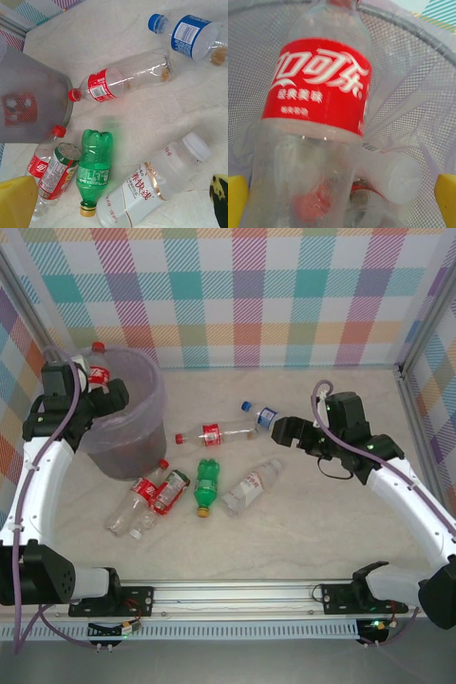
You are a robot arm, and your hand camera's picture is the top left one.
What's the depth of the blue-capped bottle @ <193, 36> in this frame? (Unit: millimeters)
264 millimeters

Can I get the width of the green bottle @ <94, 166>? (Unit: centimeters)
6.0 centimeters

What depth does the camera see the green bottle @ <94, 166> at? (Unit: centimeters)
33.5 centimeters

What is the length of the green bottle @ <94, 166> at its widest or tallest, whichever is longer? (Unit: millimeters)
147 millimeters

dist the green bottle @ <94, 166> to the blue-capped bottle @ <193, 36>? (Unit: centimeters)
26.4 centimeters

